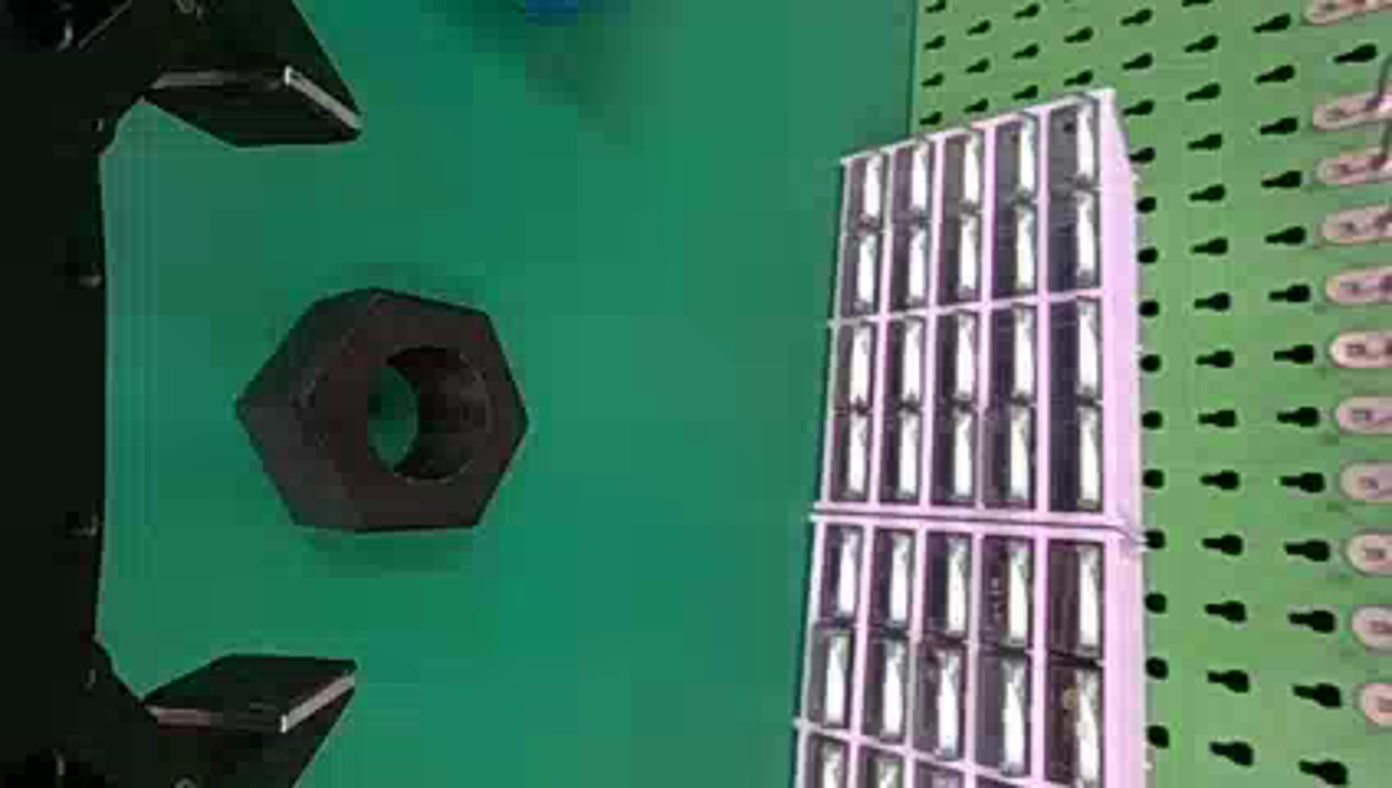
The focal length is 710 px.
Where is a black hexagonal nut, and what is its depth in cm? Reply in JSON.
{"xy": [366, 333], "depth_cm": 24.1}
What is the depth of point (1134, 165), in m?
0.644
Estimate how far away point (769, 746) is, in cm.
52.6
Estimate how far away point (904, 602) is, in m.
0.525
